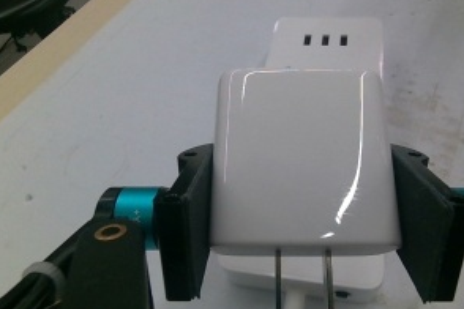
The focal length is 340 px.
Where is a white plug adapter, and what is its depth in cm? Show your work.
Position in the image: (303, 194)
Endpoints: (213, 160), (390, 160)
Span in the image = 390 - 213 = 177 px
Physical span ≈ 4.8 cm
Distance from the camera = focal length · physical span / span in the image = 340 · 4.8 / 177 = 9.2 cm
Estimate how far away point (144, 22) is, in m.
0.363
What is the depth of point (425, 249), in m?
0.079
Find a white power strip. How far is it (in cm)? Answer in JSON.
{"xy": [318, 44], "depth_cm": 26.5}
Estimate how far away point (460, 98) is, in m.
0.257
